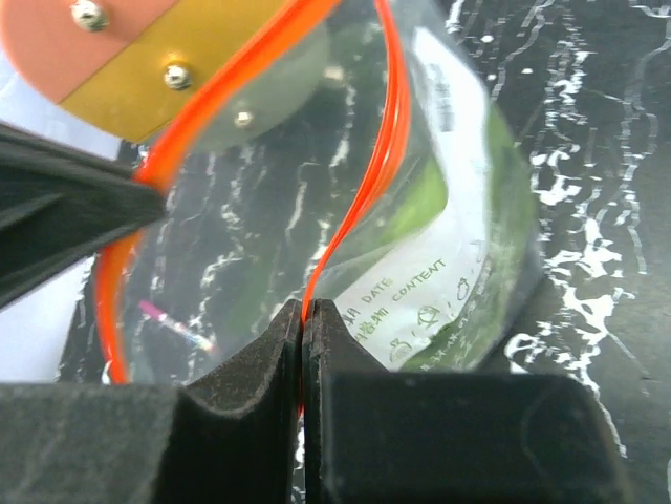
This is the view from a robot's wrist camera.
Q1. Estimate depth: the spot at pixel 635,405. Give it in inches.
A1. About 10.6 inches.

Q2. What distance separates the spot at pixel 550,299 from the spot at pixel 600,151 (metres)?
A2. Looks like 0.106 metres.

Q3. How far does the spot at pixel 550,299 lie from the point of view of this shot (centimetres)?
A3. That's 30.7 centimetres.

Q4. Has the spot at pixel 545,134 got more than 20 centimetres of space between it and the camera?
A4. Yes.

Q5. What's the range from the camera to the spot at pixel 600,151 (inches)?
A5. Somewhere near 12.2 inches.

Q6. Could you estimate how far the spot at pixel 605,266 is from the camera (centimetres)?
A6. Close to 29.4 centimetres.

